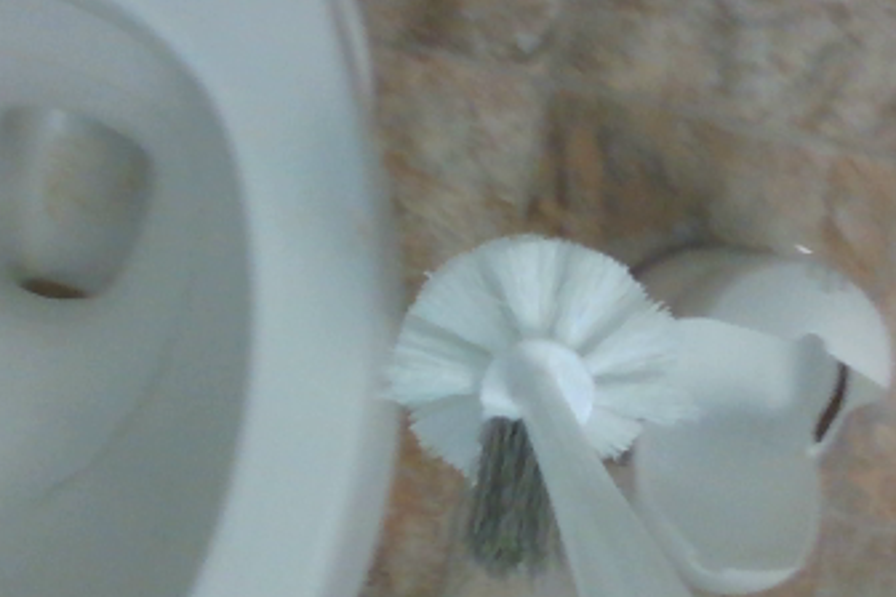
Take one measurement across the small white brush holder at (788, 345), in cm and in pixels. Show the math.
Actual size ≈ 15.3 cm
Edges: (741, 592), (772, 258)
Size in pixels = sqrt((772 - 741)^2 + (592 - 258)^2) = 335 px
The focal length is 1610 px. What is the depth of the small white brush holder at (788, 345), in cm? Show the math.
Depth = focal length * actual size / size in pixels = 1610 * 15.3 / 335 = 73.5 cm
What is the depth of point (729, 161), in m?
0.891
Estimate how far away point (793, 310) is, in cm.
71.4
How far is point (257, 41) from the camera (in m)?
0.540
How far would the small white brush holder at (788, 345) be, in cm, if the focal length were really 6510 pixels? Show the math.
Depth = focal length * actual size / size in pixels = 6510 * 15.3 / 335 = 297.3 cm
